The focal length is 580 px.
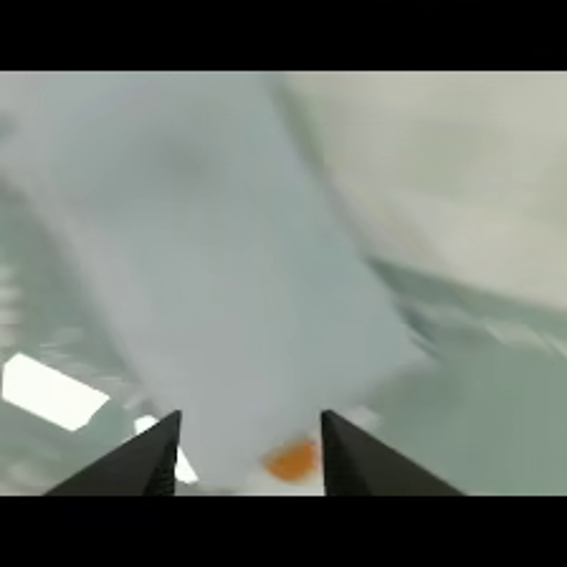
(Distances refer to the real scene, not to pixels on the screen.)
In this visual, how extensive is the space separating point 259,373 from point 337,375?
0.06 meters

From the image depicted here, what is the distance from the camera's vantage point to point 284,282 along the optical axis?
0.38m

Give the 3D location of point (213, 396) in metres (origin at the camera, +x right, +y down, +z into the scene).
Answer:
(-0.023, 0.059, 0.420)

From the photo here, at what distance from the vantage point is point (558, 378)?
302 millimetres

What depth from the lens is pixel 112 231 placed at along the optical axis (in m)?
0.44

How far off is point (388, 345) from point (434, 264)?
0.06 m

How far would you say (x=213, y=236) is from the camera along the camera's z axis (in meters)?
0.40

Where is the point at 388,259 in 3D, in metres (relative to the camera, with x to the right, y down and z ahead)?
(0.083, -0.033, 0.340)

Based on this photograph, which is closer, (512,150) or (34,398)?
(512,150)

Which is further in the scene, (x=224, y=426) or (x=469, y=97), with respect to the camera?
(x=224, y=426)

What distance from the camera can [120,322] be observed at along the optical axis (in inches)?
17.80

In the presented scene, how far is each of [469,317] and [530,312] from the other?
0.03 meters

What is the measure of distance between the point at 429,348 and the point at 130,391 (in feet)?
0.79

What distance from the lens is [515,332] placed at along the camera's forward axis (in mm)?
309

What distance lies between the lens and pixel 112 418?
0.48 m

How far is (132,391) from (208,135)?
0.677 ft

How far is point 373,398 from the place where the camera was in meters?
0.36

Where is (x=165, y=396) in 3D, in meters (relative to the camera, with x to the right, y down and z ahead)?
(-0.062, 0.062, 0.444)

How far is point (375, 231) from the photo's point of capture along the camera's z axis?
341 mm

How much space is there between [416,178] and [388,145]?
25mm
